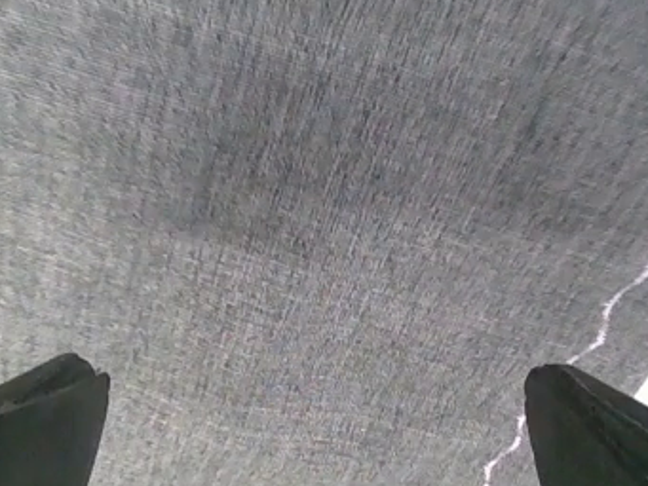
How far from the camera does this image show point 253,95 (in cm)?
16.0

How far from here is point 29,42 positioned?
152mm

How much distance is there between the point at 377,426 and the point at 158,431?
64 millimetres

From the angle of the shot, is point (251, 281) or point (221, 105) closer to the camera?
point (221, 105)

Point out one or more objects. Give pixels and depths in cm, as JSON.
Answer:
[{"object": "placemat", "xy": [291, 114], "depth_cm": 16.2}]

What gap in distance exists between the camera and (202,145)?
166mm

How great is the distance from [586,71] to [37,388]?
12.5cm

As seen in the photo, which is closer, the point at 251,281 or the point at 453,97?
the point at 453,97

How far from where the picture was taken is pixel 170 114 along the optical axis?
16.1 cm

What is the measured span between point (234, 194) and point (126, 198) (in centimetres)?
2.5

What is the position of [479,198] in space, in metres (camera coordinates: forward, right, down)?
(0.176, 0.037, -0.010)

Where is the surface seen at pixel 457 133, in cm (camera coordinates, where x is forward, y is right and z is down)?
(16.7, 3.0, -2.4)

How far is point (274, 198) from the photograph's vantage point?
6.84 inches

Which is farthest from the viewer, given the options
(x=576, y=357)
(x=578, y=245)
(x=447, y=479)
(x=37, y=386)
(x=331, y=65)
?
(x=447, y=479)

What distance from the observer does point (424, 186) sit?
174 millimetres

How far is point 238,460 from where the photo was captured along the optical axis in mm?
224

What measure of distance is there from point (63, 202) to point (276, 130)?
5.3cm

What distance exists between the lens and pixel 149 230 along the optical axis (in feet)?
0.58
